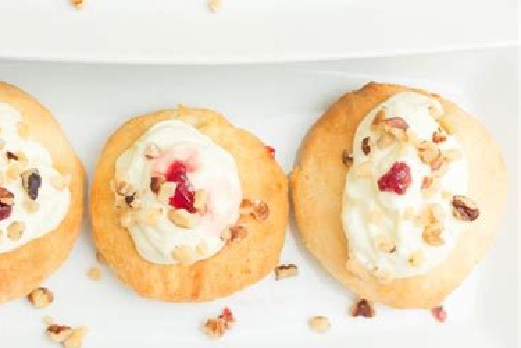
the whipped cream swirl at (403, 188) ↔ the spot at (135, 80) distance:
10.0 centimetres
sensor-to-whipped cream swirl at (403, 188) distance:
42.9 centimetres
camera-to-spot at (291, 171) distance:
46.0 centimetres
the spot at (338, 2) distance to camera:
42.9 centimetres
the spot at (135, 80) depth value:
46.1 centimetres
lens-to-spot at (450, 14) distance:
43.0 centimetres
